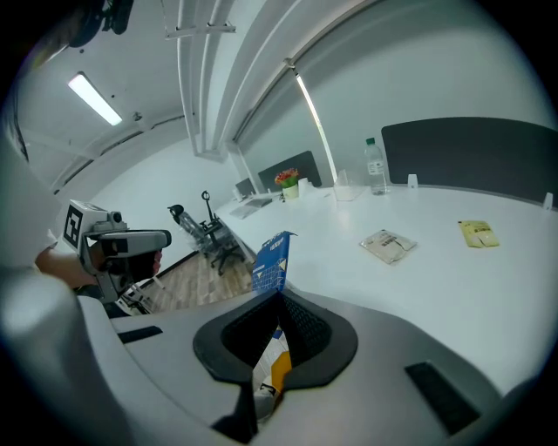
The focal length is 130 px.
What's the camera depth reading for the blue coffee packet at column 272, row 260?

About 0.15 metres.

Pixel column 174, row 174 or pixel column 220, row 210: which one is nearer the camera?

Pixel column 220, row 210.

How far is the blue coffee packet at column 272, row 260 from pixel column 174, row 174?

About 3.39 metres.

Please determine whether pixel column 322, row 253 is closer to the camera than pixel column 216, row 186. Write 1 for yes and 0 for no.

1

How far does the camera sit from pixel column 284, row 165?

About 0.94 metres.

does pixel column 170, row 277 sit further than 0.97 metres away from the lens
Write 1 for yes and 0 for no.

1

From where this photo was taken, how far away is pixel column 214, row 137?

About 2.04 metres.

